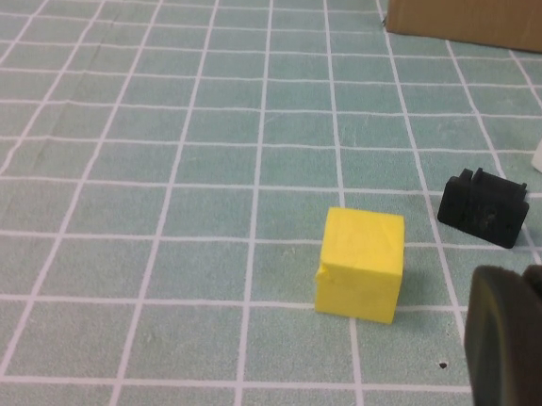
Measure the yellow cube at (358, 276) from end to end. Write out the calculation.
Real size ~ 4.8 cm
Opposite edges: (351, 316), (370, 211)
Size in the image = sqrt((370 - 351)**2 + (316 - 211)**2) = 107 px
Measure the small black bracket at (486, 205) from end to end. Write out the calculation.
Real size ~ 4.1 cm
Opposite edges: (444, 190), (524, 219)
Size in the image = sqrt((524 - 444)**2 + (219 - 190)**2) = 85 px
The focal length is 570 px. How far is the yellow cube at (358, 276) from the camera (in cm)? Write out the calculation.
Depth = focal length * real size / size in the image = 570 * 4.8 / 107 = 25.6 cm
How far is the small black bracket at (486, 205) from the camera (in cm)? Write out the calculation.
Depth = focal length * real size / size in the image = 570 * 4.1 / 85 = 27.5 cm
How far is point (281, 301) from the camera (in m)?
0.265
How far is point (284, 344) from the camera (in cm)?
24.8
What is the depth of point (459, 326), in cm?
25.8
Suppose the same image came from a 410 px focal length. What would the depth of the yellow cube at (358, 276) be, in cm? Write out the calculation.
Depth = focal length * real size / size in the image = 410 * 4.8 / 107 = 18.4 cm
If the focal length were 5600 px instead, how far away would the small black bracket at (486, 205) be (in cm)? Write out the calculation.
Depth = focal length * real size / size in the image = 5600 * 4.1 / 85 = 270.1 cm
